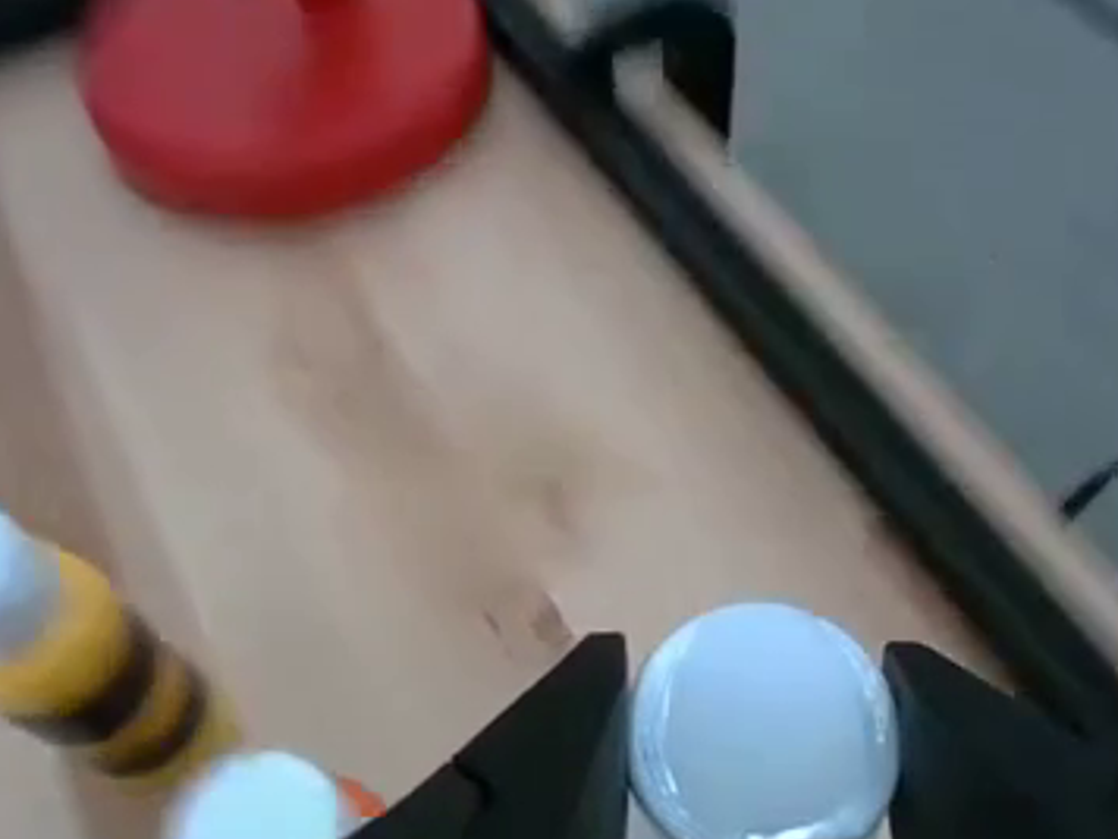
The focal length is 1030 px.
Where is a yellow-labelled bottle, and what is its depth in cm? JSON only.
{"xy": [51, 655], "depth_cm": 20.1}
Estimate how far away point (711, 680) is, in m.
0.098
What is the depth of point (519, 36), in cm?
38.3
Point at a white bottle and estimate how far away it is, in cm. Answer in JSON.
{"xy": [764, 740], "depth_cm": 9.6}
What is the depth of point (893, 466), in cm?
29.5
